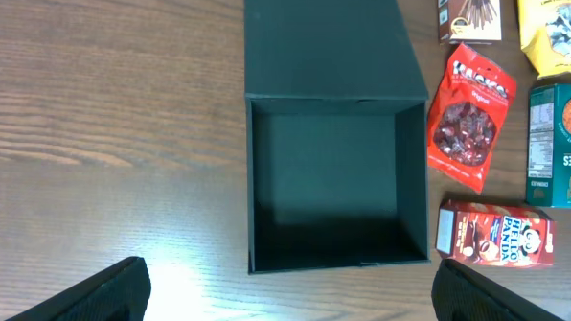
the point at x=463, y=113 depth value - 39.6 cm
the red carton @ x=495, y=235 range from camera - 38.4 cm
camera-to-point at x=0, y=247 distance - 36.4 cm
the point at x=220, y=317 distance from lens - 39.0 cm
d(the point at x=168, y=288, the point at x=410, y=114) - 36.6 cm
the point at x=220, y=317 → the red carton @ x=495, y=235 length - 36.1 cm
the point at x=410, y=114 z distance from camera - 37.2 cm
